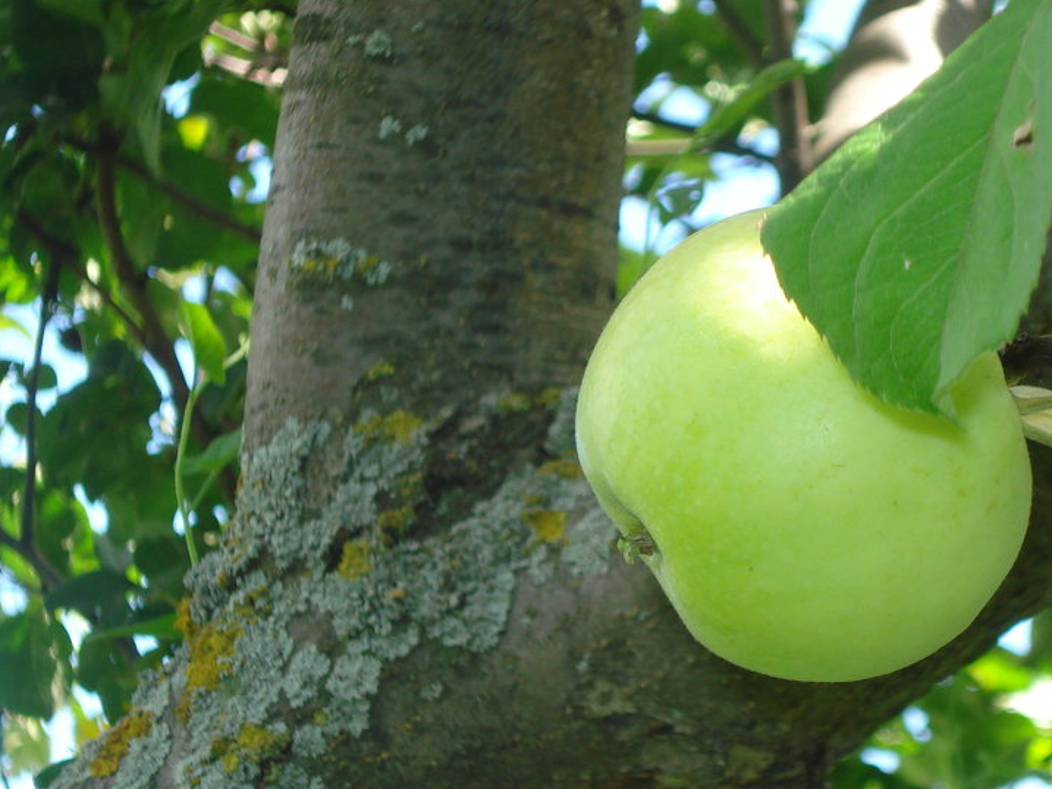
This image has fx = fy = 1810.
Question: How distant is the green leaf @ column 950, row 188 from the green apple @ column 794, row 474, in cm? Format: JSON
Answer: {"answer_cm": 6.1}

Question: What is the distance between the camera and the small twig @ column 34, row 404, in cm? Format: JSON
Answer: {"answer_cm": 55.5}

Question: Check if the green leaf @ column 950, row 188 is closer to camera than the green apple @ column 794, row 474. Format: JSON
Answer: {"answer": true}

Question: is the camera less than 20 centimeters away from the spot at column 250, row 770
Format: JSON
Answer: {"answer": false}

